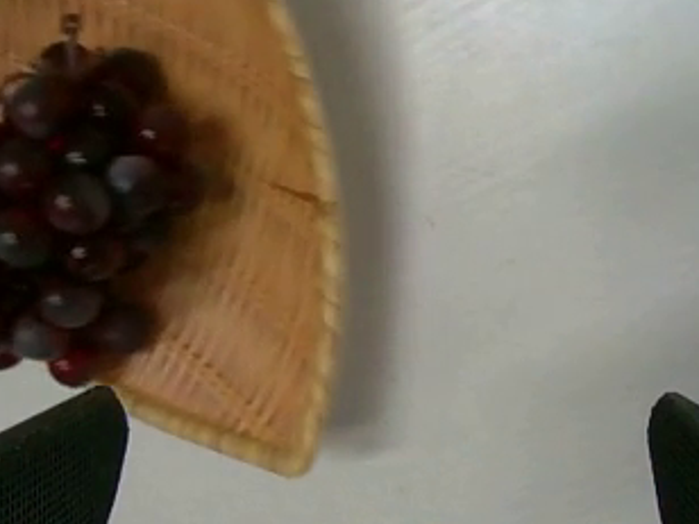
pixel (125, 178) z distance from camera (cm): 30.5
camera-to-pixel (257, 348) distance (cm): 34.1
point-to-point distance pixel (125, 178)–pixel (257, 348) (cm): 8.1
